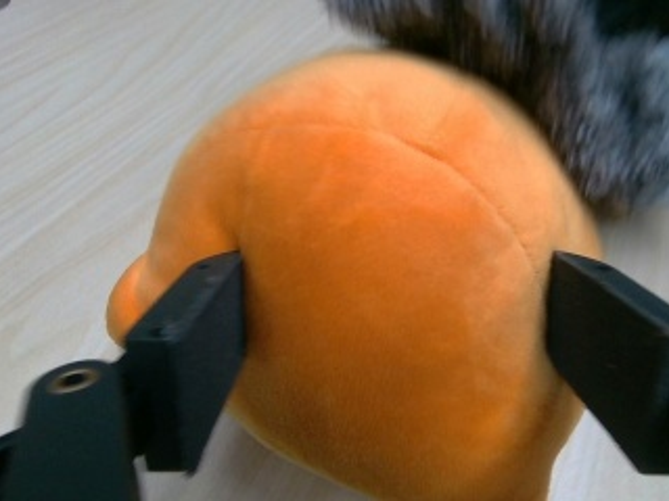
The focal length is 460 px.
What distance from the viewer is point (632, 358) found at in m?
0.066

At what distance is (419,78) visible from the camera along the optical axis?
90 mm

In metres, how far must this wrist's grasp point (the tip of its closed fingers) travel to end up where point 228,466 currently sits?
0.086

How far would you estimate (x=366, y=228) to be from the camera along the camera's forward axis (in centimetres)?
8.2

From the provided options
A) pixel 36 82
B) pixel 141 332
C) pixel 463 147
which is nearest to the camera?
pixel 141 332

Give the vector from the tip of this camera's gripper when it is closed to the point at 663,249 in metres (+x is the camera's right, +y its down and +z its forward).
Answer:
(0.144, -0.008, 0.097)

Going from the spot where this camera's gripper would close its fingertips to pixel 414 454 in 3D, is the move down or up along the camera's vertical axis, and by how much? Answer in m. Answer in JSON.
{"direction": "down", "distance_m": 0.030}

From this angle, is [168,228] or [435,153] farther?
[168,228]

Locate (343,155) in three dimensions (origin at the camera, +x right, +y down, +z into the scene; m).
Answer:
(0.002, -0.018, 0.084)

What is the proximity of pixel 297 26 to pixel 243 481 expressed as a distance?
317 mm

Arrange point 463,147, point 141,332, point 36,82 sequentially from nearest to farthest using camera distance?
point 141,332, point 463,147, point 36,82

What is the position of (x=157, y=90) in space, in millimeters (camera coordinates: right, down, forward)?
(-108, -99, 284)

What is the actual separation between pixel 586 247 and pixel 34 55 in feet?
1.158

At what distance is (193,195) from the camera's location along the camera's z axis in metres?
0.098

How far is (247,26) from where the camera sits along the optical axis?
1.125 feet

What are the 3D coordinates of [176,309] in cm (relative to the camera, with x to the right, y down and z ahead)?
(-2.4, 0.9, 7.0)

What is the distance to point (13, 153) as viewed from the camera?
24.3 centimetres

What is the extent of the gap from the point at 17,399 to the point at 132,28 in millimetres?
278

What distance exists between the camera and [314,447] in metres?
0.092

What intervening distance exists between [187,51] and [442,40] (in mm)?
246

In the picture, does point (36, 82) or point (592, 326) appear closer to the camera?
point (592, 326)

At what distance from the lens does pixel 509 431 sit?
83 millimetres

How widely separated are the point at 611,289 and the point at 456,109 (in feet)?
0.141

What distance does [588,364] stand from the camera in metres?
0.076

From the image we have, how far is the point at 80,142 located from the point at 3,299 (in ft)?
0.330

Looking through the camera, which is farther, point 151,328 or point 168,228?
point 168,228

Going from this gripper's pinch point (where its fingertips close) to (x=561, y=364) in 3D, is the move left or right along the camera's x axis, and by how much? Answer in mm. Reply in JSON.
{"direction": "right", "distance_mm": 28}
